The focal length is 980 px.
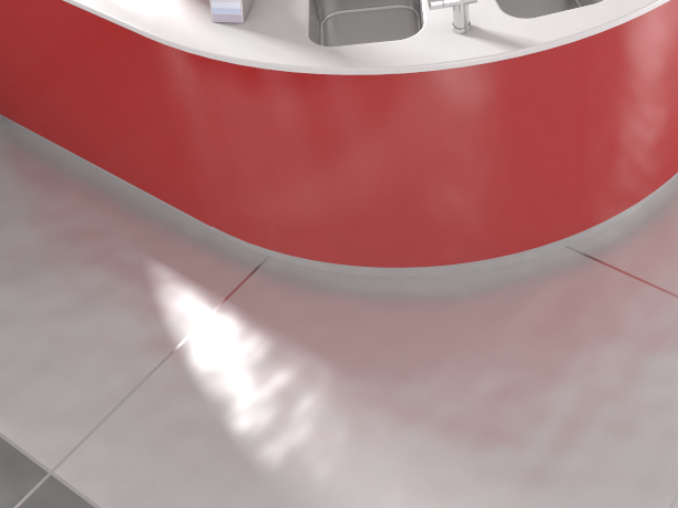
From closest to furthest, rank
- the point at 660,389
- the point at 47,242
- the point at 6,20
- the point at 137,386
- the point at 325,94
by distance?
the point at 325,94, the point at 660,389, the point at 137,386, the point at 6,20, the point at 47,242

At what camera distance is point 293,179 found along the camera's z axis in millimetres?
2866

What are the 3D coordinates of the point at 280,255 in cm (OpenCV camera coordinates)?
(-19, 0, 326)

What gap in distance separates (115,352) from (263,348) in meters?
0.46

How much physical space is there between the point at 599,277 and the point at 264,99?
1.20 meters

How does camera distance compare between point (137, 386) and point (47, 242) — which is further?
point (47, 242)

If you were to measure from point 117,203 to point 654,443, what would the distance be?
201 centimetres

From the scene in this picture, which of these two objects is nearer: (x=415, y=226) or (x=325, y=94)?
(x=325, y=94)

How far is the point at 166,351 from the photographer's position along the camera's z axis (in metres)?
3.10

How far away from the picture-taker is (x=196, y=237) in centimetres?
340

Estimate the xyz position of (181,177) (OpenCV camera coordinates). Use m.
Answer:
(-0.50, -0.24, 3.19)

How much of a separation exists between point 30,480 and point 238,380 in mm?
639

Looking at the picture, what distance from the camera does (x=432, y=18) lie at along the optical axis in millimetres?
2583

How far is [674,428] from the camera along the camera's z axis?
2669 millimetres

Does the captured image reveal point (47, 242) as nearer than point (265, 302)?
No

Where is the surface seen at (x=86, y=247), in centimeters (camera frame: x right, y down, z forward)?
(-85, -2, 344)

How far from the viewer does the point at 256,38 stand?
8.60 ft

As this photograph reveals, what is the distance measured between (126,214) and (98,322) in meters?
0.47

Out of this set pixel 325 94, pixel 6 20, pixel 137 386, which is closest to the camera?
pixel 325 94

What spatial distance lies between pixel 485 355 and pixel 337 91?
0.93 meters

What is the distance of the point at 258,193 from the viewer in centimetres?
298

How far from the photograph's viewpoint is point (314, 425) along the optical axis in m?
2.85

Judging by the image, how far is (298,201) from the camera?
293 centimetres
